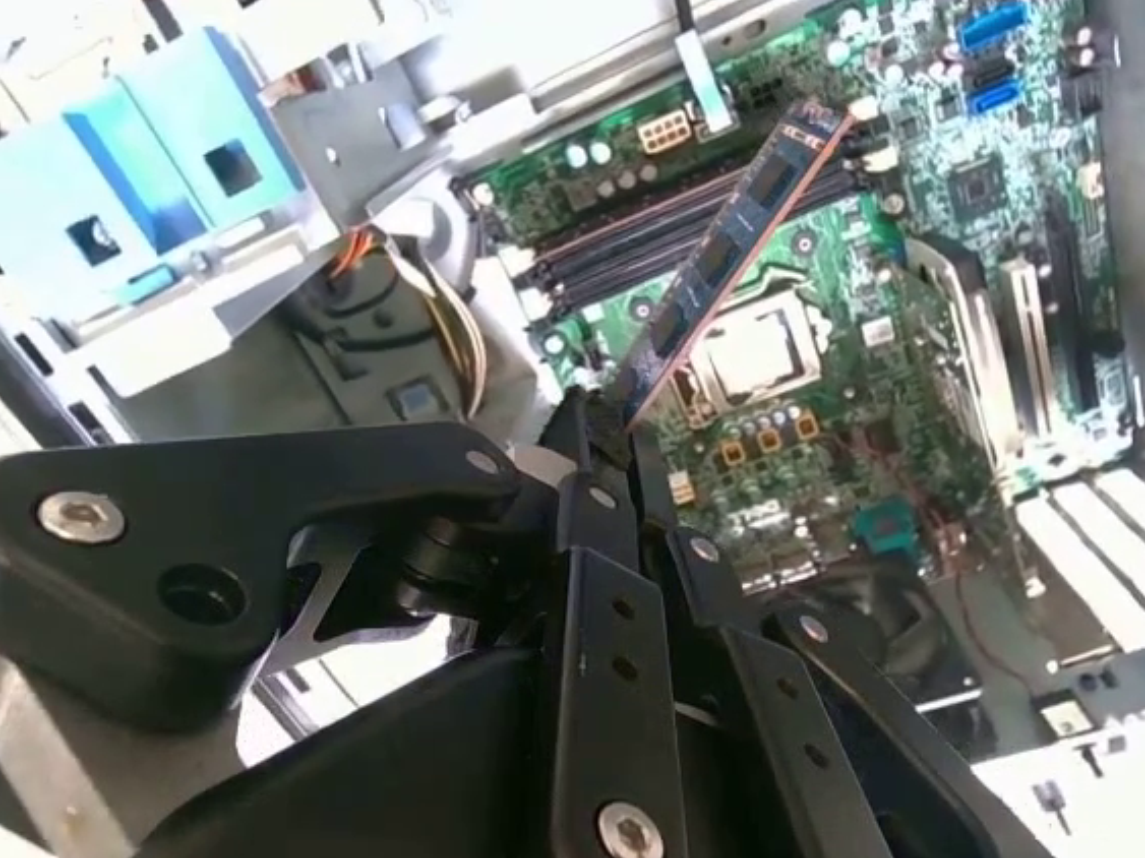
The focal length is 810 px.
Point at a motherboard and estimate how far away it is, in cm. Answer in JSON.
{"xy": [912, 364], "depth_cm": 37.2}
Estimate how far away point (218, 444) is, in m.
0.086
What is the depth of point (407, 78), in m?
0.319
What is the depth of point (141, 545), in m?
0.069
